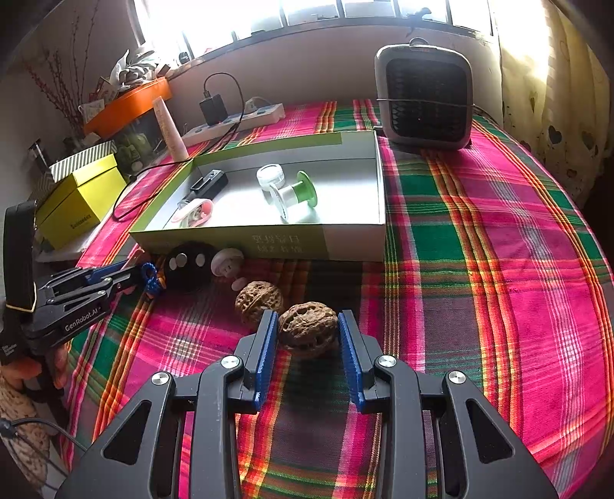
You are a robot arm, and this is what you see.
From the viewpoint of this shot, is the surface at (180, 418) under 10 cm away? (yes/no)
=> yes
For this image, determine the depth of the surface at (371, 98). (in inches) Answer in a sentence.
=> Measured from the camera, the surface at (371, 98) is 17.5 in away.
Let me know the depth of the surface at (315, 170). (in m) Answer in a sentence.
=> Relative to the camera, the surface at (315, 170) sits at a depth of 0.245 m.
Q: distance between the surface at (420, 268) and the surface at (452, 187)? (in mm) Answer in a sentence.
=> The real-world distance between the surface at (420, 268) and the surface at (452, 187) is approximately 110 mm.
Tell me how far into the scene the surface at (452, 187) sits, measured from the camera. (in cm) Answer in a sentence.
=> The distance from the camera to the surface at (452, 187) is 19.1 cm.
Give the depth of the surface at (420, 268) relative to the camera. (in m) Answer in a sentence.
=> Relative to the camera, the surface at (420, 268) sits at a depth of 0.146 m.
